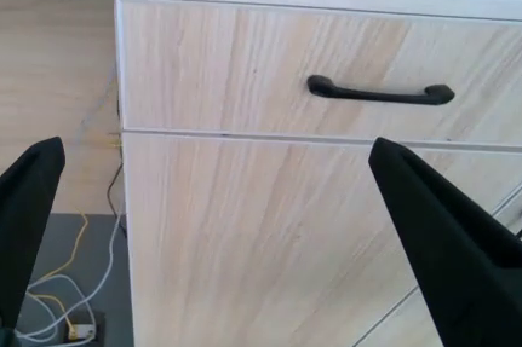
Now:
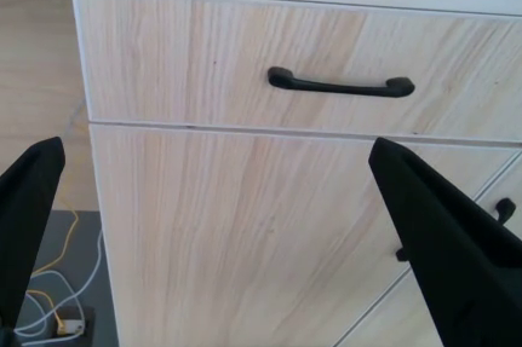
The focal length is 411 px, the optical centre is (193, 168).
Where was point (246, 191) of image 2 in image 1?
[275, 198]
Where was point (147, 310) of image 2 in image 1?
[165, 315]
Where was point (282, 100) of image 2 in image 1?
[319, 108]
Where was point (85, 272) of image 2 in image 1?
[96, 277]
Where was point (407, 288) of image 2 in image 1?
hidden
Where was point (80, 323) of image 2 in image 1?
[91, 328]
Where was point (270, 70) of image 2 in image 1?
[310, 79]
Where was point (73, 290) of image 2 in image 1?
[83, 295]
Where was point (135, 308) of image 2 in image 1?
[153, 314]
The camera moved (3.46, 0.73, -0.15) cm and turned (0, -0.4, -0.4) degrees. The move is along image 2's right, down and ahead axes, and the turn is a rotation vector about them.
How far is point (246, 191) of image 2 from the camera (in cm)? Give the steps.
Same point in image 1: (275, 198)
Lens distortion: small
Corrected for the turn = (275, 198) rotated by (0, 0.4, 0.4) degrees = (278, 199)
Parallax in x = 278 - 246 = 32 px
Pixels from centre = 278 - 193 = 85 px
Depth = (focal length × move right - pixels from centre × move ahead) / parallax = (411 × 3.46 - 85 × (-0.15)) / 32 = (1422.06 - (-12.75)) / 32 = 1434.81 / 32 = 44.8 cm
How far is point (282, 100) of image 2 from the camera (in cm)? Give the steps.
Same point in image 1: (319, 108)
Lens distortion: small
Corrected for the turn = (319, 108) rotated by (0, 0.4, 0.4) degrees = (323, 109)
Parallax in x = 323 - 282 = 41 px
Pixels from centre = 323 - 193 = 130 px
Depth = (focal length × move right - pixels from centre × move ahead) / parallax = (411 × 3.46 - 130 × (-0.15)) / 41 = (1422.06 - (-19.5)) / 41 = 1441.56 / 41 = 35.2 cm
